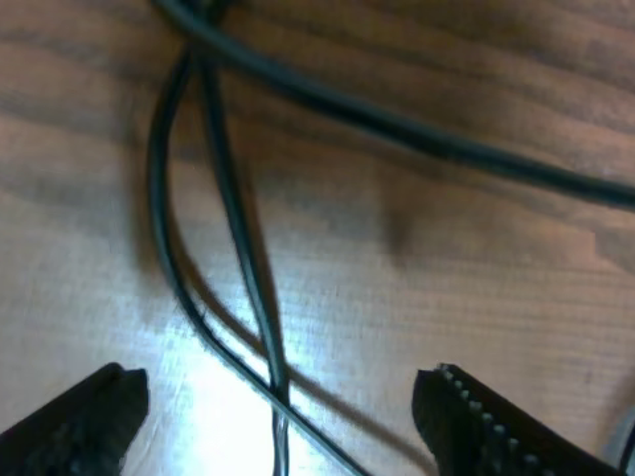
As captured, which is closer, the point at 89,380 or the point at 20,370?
the point at 89,380

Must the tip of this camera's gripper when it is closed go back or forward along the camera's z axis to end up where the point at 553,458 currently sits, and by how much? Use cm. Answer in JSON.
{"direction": "back", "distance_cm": 3.3}

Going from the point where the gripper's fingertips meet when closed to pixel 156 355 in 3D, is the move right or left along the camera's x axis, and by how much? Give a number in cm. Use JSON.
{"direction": "left", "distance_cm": 3.9}

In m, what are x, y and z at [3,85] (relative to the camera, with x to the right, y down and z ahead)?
(-0.076, -0.037, 0.097)

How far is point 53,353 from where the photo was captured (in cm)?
11.9

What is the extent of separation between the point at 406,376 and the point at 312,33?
103 mm

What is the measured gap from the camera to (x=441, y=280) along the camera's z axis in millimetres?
129

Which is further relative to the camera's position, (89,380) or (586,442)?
(586,442)

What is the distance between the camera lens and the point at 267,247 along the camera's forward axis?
0.391 feet

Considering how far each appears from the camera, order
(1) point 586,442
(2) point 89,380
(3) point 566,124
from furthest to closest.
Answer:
(1) point 586,442 → (3) point 566,124 → (2) point 89,380

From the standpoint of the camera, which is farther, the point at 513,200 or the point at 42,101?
the point at 513,200

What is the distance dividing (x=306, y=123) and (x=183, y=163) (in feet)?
0.11

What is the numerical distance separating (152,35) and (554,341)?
5.75 inches

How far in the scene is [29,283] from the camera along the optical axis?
112 millimetres

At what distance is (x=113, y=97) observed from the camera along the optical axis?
0.335 ft

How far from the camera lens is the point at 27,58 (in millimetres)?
97

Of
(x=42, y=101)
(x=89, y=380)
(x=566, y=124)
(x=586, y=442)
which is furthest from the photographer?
(x=586, y=442)

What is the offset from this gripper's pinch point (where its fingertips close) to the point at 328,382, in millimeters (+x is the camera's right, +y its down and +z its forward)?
(12, 11, 40)

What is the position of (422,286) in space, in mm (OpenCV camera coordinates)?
(31, 14, 129)

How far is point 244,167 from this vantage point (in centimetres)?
11.2

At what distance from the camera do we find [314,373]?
13.3cm

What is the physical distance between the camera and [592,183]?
0.13 metres

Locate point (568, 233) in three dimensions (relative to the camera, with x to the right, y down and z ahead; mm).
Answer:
(72, -1, 131)

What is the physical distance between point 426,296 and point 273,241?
0.05m

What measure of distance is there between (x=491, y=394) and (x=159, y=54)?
103 mm

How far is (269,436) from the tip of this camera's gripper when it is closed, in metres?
0.05
